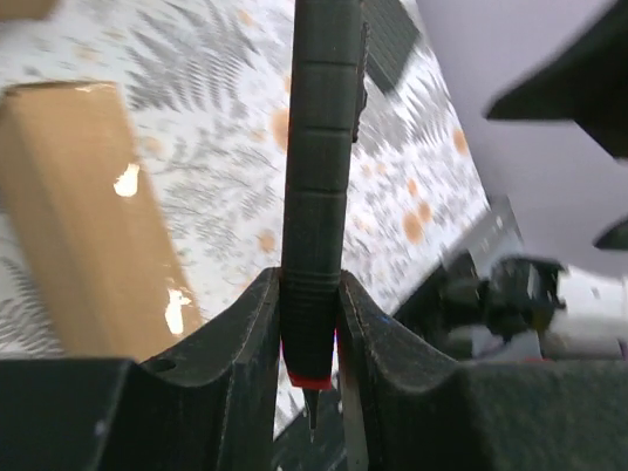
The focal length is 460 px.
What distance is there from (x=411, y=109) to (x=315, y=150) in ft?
1.857

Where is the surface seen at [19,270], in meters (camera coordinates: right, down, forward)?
(-0.185, 0.022, 0.287)

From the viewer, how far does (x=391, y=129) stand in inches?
23.55

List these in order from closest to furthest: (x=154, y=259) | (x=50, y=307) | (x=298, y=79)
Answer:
(x=298, y=79) < (x=154, y=259) < (x=50, y=307)

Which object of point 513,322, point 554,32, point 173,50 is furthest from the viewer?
point 554,32

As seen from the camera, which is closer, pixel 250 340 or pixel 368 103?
pixel 250 340

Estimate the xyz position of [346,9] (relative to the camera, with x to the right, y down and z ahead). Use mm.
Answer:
(8, -53, 107)

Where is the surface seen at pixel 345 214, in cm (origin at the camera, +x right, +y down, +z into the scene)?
(0.8, -0.5, 12.2)

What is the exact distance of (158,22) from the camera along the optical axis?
1.250ft

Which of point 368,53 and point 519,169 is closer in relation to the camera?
point 368,53

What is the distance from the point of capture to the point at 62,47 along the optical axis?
323 mm

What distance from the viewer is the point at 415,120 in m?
0.643

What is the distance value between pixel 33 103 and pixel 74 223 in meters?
0.061

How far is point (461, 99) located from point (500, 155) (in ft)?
0.383

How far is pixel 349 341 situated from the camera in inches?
3.44

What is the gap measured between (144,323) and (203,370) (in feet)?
0.608

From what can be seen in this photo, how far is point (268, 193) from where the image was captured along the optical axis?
17.23 inches

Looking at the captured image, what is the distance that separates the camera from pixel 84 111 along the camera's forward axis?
234 millimetres

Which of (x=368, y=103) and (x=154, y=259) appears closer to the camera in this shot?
(x=154, y=259)

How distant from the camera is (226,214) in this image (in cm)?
40.0

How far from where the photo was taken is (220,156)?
405 mm

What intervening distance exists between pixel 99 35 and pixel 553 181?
688mm
